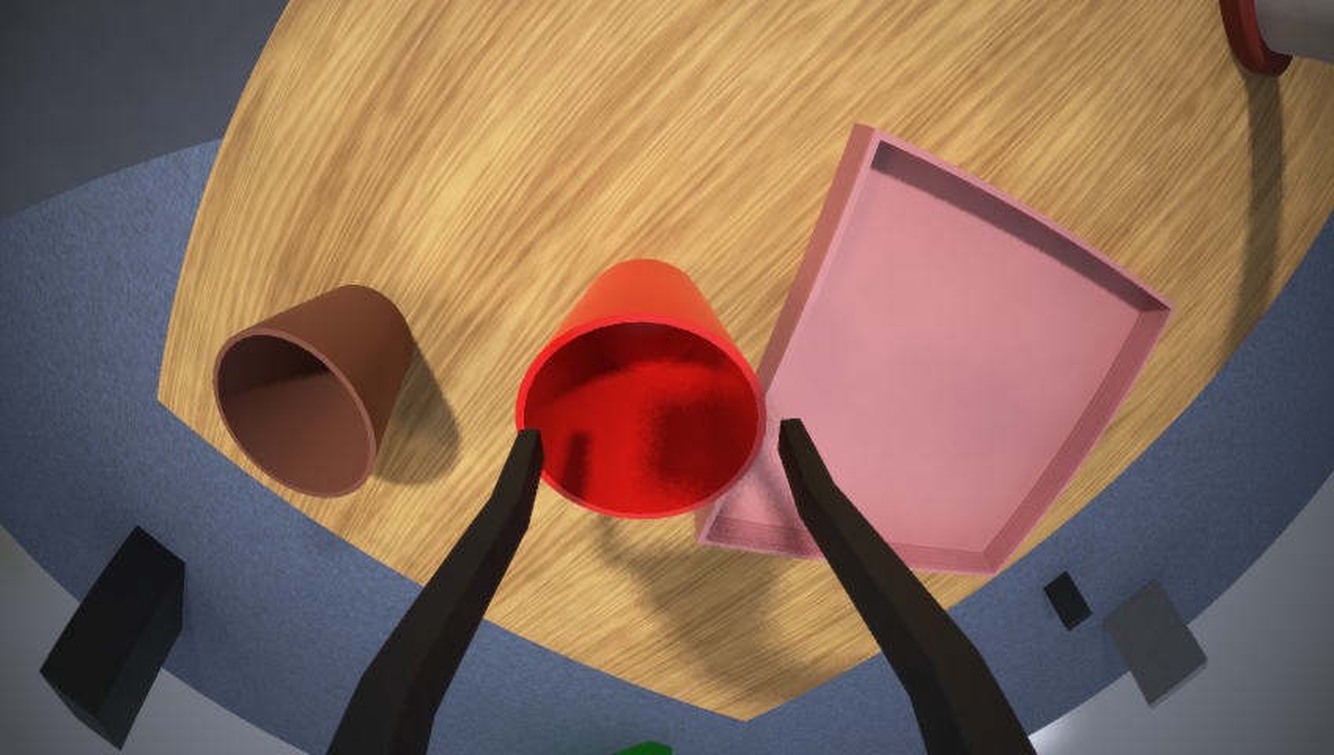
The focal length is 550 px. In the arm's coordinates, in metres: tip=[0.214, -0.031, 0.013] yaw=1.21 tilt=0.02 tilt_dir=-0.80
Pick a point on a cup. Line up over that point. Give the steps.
Cup: pixel (642, 398)
Spot straight below the gripper: (657, 292)
Error right in the image ≈ -0.009 m
Error up in the image ≈ -0.044 m
Image right, in the arm's axes = (cos(yaw), sin(yaw)) = (cos(1.21), sin(1.21)) = (0.353, 0.936)
Image up, in the arm's axes = (-sin(yaw), cos(yaw)) = (-0.936, 0.353)
Move = error right * image right + error up * image up = -0.009 * (0.353, 0.936) + (-0.044) * (-0.936, 0.353) = (0.038, -0.024) m
New position = tip + move = (0.214, -0.031) + (0.038, -0.024) = (0.252, -0.055) m
Length of the move = sqrt(0.038^2 + (-0.024)^2) = 0.045 m
Lined up to begin with (within 0.02 m)? 0.045 >= 0.02, so no
